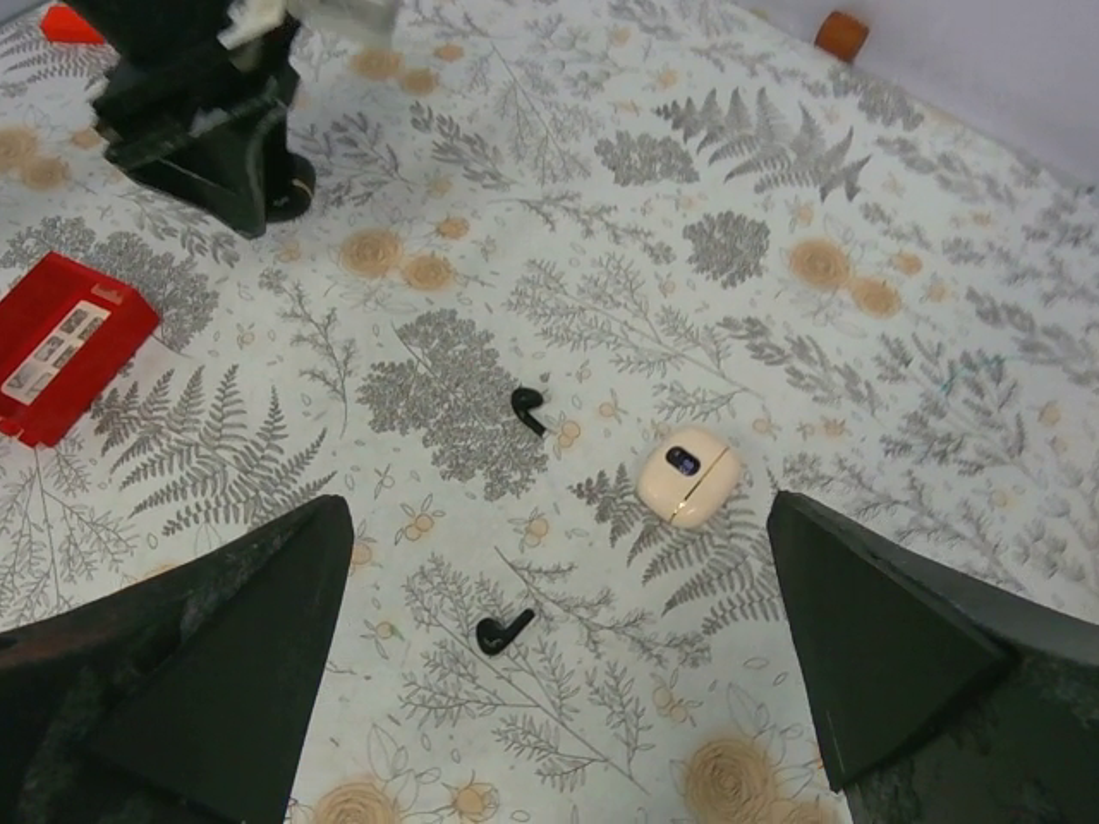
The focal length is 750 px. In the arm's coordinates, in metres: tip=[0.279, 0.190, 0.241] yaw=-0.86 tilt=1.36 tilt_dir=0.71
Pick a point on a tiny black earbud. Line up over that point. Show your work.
Tiny black earbud: at (493, 636)
Going straight down, the gripper lands at: (560, 687)
Offset right in the image ≈ -0.033 m
Offset up in the image ≈ 0.023 m
Image right, in the arm's axes = (cos(yaw), sin(yaw)) = (cos(-0.86), sin(-0.86)) = (0.652, -0.758)
Image up, in the arm's axes = (-sin(yaw), cos(yaw)) = (0.758, 0.652)
Move = offset right * image right + offset up * image up = -0.033 * (0.652, -0.758) + 0.023 * (0.758, 0.652) = (-0.004, 0.040) m
Goal = tip + move = (0.279, 0.190) + (-0.004, 0.040) = (0.275, 0.230) m
Distance to move = sqrt((-0.004)^2 + 0.040^2) = 0.040 m
Lined up before the move (within 0.02 m)? 0.040 >= 0.02, so no
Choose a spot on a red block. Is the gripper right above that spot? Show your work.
Red block: at (23, 376)
Going straight down, the gripper lands at: (560, 687)
Offset right in the image ≈ -0.313 m
Offset up in the image ≈ 0.171 m
Image right, in the arm's axes = (cos(yaw), sin(yaw)) = (cos(-0.86), sin(-0.86)) = (0.652, -0.758)
Image up, in the arm's axes = (-sin(yaw), cos(yaw)) = (0.758, 0.652)
Move = offset right * image right + offset up * image up = -0.313 * (0.652, -0.758) + 0.171 * (0.758, 0.652) = (-0.074, 0.349) m
Goal = tip + move = (0.279, 0.190) + (-0.074, 0.349) = (0.205, 0.539) m
Distance to move = sqrt((-0.074)^2 + 0.349^2) = 0.357 m
Lined up (within 0.02 m)? 0.357 >= 0.02, so no
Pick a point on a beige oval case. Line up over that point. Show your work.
Beige oval case: at (680, 496)
Going straight down, the gripper lands at: (560, 687)
Offset right in the image ≈ 0.062 m
Offset up in the image ≈ 0.090 m
Image right, in the arm's axes = (cos(yaw), sin(yaw)) = (cos(-0.86), sin(-0.86)) = (0.652, -0.758)
Image up, in the arm's axes = (-sin(yaw), cos(yaw)) = (0.758, 0.652)
Move = offset right * image right + offset up * image up = 0.062 * (0.652, -0.758) + 0.090 * (0.758, 0.652) = (0.109, 0.012) m
Goal = tip + move = (0.279, 0.190) + (0.109, 0.012) = (0.388, 0.202) m
Distance to move = sqrt(0.109^2 + 0.012^2) = 0.110 m
Lined up before the move (within 0.02 m)? 0.110 >= 0.02, so no
